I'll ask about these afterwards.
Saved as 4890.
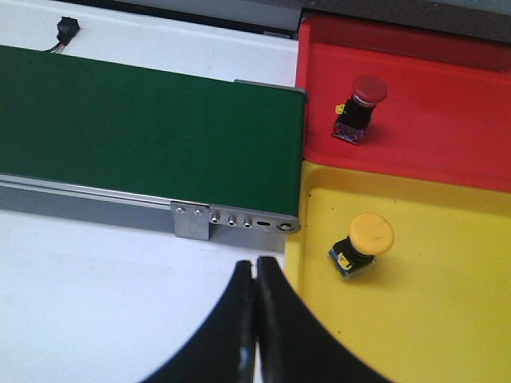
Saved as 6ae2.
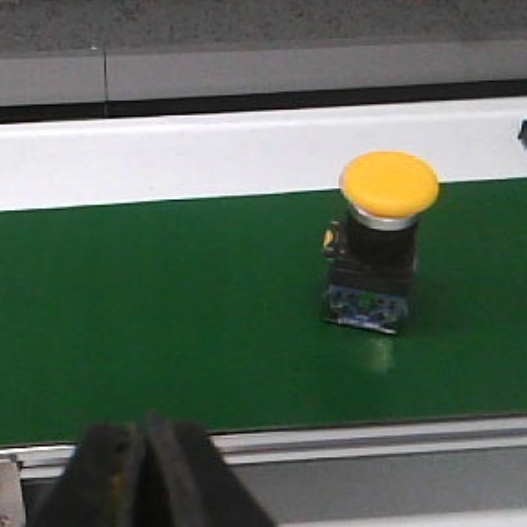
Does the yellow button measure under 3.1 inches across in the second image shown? yes
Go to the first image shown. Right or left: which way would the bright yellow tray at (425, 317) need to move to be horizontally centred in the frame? left
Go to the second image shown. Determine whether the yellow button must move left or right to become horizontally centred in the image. left
